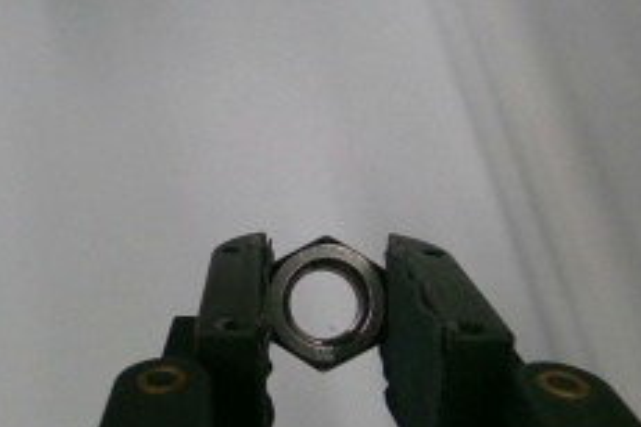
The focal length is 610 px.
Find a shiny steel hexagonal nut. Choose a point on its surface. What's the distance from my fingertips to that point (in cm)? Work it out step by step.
Where the fingertips would meet: pixel (313, 273), depth ≈ 11.2 cm
Shiny steel hexagonal nut: pixel (326, 256), depth ≈ 9.1 cm
Forward = object depth − fingertip depth = 9.1 − 11.2 = -2.1 cm
Right of the fingertips ≈ 0.0 cm
Down from the fingertips ≈ -0.4 cm
Total distance = √(forward² + right² + down²) = √((-2.1)² + 0.0² + (-0.4)²) = 2.1 cm
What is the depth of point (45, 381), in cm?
17.8
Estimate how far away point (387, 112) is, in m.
0.178
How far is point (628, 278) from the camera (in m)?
0.155
